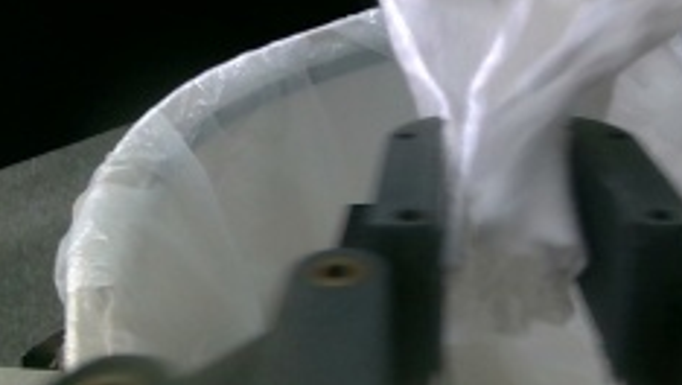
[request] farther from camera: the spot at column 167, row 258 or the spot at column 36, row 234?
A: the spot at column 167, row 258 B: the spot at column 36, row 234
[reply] B
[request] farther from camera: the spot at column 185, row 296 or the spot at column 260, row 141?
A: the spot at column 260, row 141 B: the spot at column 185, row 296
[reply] A
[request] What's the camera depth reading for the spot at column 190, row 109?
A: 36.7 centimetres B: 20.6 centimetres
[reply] B
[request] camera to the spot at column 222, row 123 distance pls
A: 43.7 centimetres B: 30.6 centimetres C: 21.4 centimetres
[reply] C
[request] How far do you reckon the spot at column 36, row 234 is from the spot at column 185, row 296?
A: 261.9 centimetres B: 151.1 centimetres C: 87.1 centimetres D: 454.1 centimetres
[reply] B
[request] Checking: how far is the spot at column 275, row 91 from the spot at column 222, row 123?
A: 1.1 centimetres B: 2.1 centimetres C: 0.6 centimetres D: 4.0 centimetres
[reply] B
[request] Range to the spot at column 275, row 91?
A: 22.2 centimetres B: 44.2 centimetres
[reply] A
